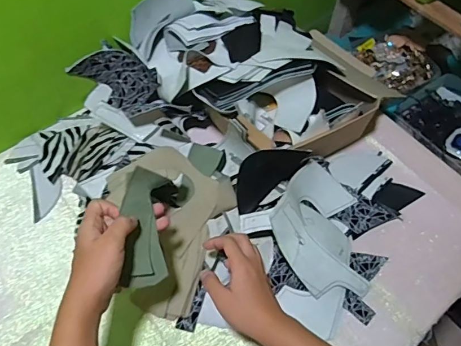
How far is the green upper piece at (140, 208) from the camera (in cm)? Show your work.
Edges: (149, 170), (136, 289)
Actual size ≈ 13.5 cm
Apparent size = sqrt((149 - 136)^2 + (289 - 170)^2) = 120 px
Focal length ≈ 430 px
Depth = focal length * actual size / apparent size = 430 * 13.5 / 120 = 48.4 cm
